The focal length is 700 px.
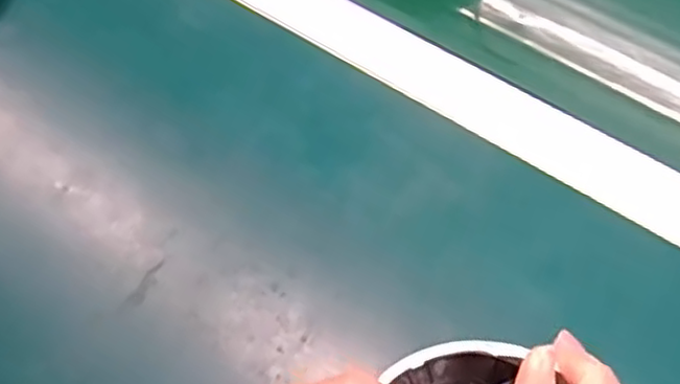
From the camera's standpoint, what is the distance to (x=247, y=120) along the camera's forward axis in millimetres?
403

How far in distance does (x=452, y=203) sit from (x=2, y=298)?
0.784 feet

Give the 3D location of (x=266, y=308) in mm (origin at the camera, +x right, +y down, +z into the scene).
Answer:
(-36, 56, 355)

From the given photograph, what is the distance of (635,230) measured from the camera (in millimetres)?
362

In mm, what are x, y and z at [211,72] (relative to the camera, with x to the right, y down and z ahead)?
(-79, -74, 423)

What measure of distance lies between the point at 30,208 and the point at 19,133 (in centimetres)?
5.1

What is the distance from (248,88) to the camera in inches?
16.36

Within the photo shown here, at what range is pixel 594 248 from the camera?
358 millimetres

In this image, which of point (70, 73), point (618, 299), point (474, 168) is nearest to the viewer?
point (618, 299)

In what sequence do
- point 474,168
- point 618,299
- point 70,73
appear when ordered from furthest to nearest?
point 70,73 → point 474,168 → point 618,299

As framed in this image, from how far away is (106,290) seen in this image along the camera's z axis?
1.200ft

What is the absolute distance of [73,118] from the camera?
410mm

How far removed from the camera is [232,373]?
341 millimetres

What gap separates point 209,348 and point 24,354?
9.2cm

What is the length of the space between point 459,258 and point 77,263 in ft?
0.654

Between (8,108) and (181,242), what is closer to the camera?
(181,242)

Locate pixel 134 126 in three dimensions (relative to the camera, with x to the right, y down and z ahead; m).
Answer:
(-0.120, -0.039, 0.408)

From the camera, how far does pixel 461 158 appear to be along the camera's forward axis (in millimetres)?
387

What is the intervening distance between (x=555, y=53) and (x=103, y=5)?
294 mm

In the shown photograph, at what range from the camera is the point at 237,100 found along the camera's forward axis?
411 millimetres

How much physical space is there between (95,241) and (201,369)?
3.68 inches

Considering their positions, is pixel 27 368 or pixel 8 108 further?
pixel 8 108

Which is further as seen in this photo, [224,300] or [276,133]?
[276,133]
